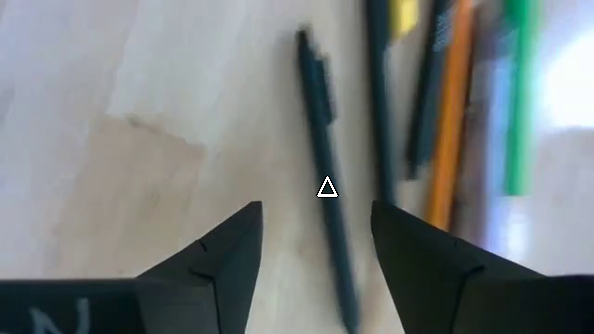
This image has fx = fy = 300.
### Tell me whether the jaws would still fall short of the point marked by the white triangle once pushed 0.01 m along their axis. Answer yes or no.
Yes

